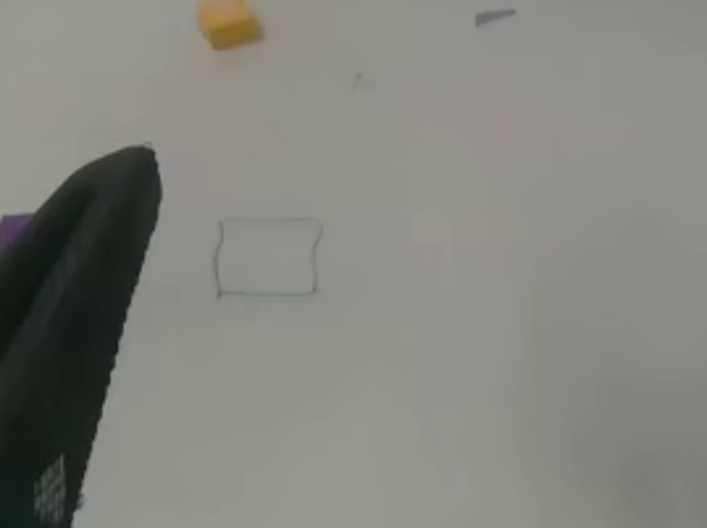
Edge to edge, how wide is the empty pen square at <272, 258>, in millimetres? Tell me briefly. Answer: In reality, the empty pen square at <272, 258> is 48 mm wide.
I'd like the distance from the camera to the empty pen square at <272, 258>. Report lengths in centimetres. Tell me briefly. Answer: The empty pen square at <272, 258> sits 40.9 cm from the camera.
